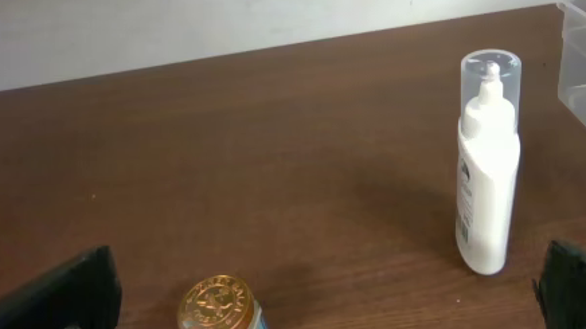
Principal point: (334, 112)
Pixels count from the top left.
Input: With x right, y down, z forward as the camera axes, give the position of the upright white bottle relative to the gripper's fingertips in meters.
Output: (0.082, -0.006, 0.130)
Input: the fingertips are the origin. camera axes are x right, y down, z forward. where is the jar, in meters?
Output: (-0.055, 0.069, 0.123)
